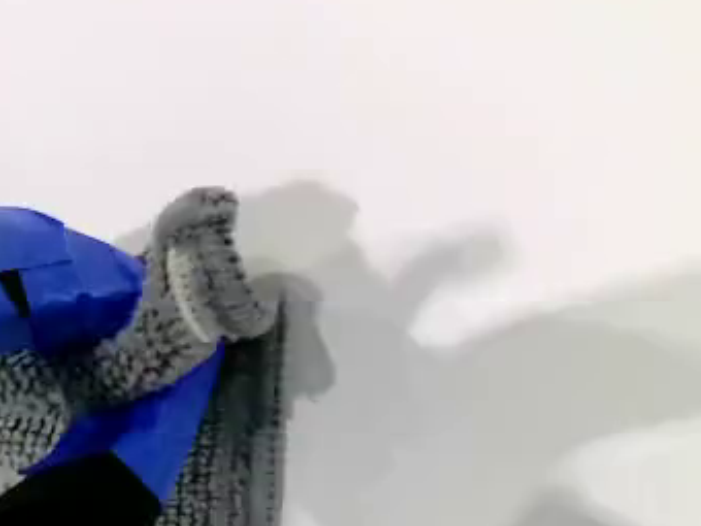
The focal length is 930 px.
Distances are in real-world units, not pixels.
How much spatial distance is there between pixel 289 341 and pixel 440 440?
0.084ft

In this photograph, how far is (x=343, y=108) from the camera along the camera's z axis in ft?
0.41

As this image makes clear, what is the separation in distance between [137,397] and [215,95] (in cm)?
4.3

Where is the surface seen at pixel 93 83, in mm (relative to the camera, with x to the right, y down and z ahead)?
(-38, -26, 134)

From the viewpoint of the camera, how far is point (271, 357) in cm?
13.7

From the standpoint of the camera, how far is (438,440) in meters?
0.13

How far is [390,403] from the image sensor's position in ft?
0.44

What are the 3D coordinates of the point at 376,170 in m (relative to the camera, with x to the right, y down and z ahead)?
(0.003, -0.012, 0.125)

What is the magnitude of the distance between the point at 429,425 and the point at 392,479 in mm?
11

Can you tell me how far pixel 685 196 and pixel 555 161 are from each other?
0.01 metres

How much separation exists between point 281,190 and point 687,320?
55 mm

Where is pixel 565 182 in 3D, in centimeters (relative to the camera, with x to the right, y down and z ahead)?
(2.7, -1.0, 11.9)

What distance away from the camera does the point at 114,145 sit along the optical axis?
0.444 feet

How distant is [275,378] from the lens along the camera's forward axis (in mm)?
138

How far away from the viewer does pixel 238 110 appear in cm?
12.8

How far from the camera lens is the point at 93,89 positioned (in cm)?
13.4

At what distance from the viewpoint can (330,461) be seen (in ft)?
0.46

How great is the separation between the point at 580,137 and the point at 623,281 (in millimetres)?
19
